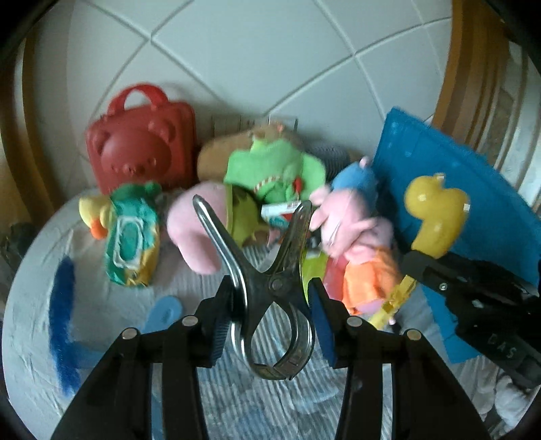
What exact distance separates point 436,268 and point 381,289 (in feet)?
0.67

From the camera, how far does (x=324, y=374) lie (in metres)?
0.25

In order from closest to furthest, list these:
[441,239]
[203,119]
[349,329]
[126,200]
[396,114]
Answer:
[349,329] < [441,239] < [126,200] < [396,114] < [203,119]

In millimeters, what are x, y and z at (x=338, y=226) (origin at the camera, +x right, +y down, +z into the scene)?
(100, -4, 292)

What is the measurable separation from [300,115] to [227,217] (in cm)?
44.2

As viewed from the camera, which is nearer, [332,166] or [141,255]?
[141,255]

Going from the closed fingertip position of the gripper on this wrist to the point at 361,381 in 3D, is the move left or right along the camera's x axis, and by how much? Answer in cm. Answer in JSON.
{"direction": "right", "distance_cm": 2.9}

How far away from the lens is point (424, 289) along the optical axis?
1.178ft

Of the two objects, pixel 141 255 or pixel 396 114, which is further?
pixel 396 114

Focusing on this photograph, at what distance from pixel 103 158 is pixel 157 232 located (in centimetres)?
25.9

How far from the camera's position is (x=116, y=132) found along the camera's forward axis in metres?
0.34

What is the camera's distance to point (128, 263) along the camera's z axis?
30.3 cm

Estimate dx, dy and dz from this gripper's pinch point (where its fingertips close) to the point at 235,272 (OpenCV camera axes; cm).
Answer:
(-1.8, -1.3, -2.6)

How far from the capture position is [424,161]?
0.31 meters

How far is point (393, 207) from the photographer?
0.43m

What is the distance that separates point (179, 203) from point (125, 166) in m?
0.20

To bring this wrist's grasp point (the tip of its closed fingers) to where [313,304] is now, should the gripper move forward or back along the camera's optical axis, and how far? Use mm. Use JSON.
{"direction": "back", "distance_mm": 26}

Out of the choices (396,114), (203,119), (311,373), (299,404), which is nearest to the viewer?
(299,404)

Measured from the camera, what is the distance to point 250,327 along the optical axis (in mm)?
100

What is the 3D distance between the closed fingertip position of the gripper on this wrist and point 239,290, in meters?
0.03

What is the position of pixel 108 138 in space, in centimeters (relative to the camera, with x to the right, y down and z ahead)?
(-37.0, -20.6, 33.3)

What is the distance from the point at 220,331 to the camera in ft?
0.27

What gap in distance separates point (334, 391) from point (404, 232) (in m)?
0.36

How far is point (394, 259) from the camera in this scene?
317 millimetres

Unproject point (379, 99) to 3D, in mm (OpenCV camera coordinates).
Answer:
(387, -460, 553)

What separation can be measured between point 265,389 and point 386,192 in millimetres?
487

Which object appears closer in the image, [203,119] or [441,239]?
[441,239]
